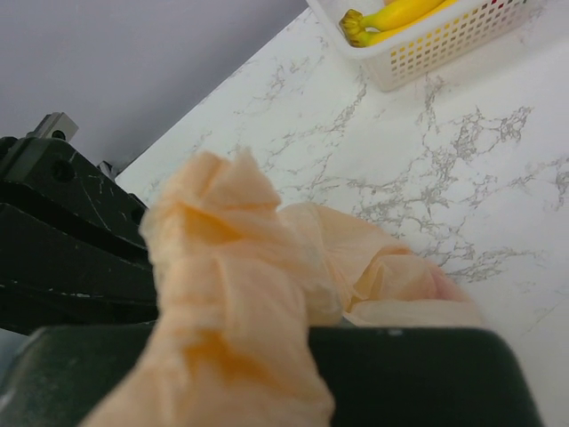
In terms of distance to the camera, which is greater: the spot at <527, 166> or the spot at <328, 310>? Return JSON.
Answer: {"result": "spot at <527, 166>"}
Estimate how far from the lens the spot at <333, 315> is. Measure in mm. Return JSON.
Answer: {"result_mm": 85}
What's the range from the camera to the spot at <555, 124>, in mm? Return JSON.
Answer: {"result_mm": 362}
Depth of the spot at <162, 69> from the viewer, in mm? Return JSON.
Answer: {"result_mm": 644}
Estimate how far from the lens the spot at <468, 209> is. Measure in mm. Return JSON.
Answer: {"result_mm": 359}
Estimate how far from the lens the spot at <480, 92> is. Measure in mm. Return JSON.
Answer: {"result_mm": 415}
